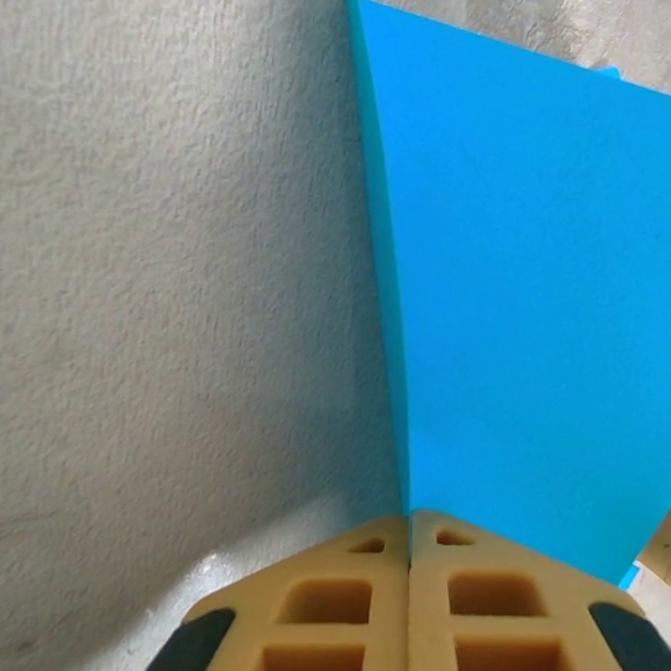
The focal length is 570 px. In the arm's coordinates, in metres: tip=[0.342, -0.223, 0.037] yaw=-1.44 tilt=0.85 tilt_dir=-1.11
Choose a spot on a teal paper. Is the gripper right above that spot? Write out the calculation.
Teal paper: pixel (604, 249)
Spot straight below the gripper: (326, 495)
Error right in the image ≈ 0.041 m
Error up in the image ≈ 0.046 m
Image right, in the arm's axes = (cos(yaw), sin(yaw)) = (cos(-1.44), sin(-1.44)) = (0.130, -0.991)
Image up, in the arm's axes = (-sin(yaw), cos(yaw)) = (0.991, 0.130)
Move = error right × image right + error up × image up = 0.041 × (0.130, -0.991) + 0.046 × (0.991, 0.130) = (0.051, -0.035) m
Target = tip + move = (0.342, -0.223) + (0.051, -0.035) = (0.393, -0.258) m
Length of the move = √(0.051² + (-0.035)²) = 0.062 m
Lined up (within 0.02 m)? 0.062 ≥ 0.02, so no
